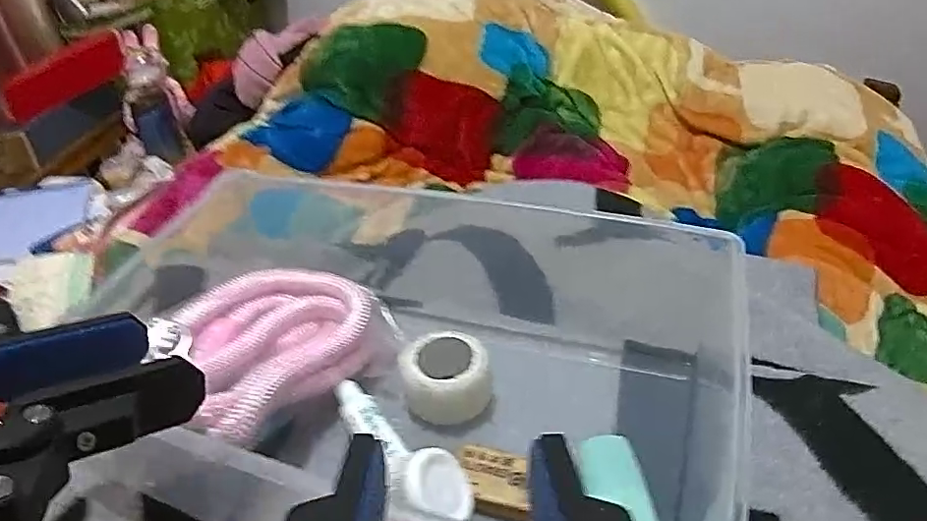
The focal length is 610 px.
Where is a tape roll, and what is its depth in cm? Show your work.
Pixel: (443, 369)
Edge pixels: (438, 333), (453, 425)
Apparent span = √((453 - 438)² + (425 - 333)²) = 93 px
True span ≈ 4.1 cm
Distance = focal length · true span / apparent span = 610 · 4.1 / 93 = 26.9 cm
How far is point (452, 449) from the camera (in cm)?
25.1
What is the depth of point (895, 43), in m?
1.210
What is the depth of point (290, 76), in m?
0.740
